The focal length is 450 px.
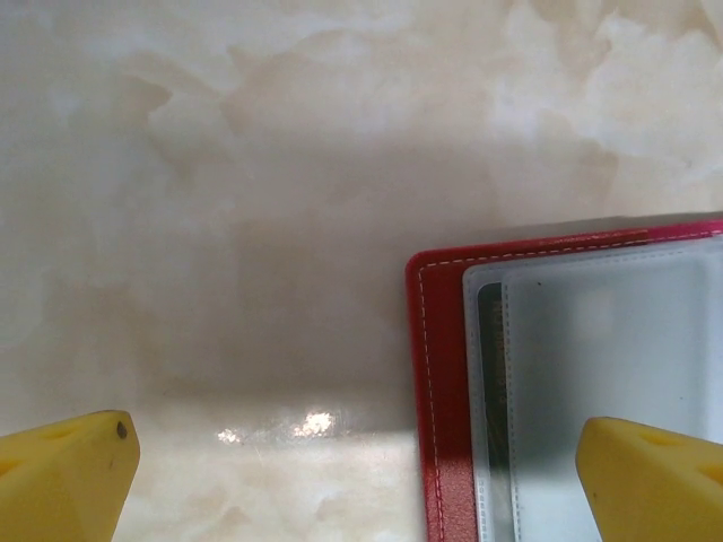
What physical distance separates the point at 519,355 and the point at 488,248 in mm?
26

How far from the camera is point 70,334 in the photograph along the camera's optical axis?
0.109 metres

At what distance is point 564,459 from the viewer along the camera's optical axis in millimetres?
111

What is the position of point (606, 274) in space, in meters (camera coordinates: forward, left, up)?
(0.106, -0.060, 0.000)

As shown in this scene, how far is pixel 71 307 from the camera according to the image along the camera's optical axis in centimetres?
10.8

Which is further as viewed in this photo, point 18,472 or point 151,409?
point 151,409

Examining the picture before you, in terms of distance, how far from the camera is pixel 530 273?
0.338 ft

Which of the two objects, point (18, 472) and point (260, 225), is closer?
point (18, 472)

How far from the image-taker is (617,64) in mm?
103

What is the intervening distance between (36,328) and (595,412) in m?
0.140

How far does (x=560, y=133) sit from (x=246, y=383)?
0.321 ft

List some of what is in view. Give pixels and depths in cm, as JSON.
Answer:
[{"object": "dark card", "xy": [489, 373], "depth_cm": 10.6}]

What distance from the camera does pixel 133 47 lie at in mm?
99

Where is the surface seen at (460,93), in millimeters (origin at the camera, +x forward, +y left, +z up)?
(103, -25, 42)

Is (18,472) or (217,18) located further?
(217,18)

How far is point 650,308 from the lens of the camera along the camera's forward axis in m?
0.108

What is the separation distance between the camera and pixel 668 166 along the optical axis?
0.351 ft
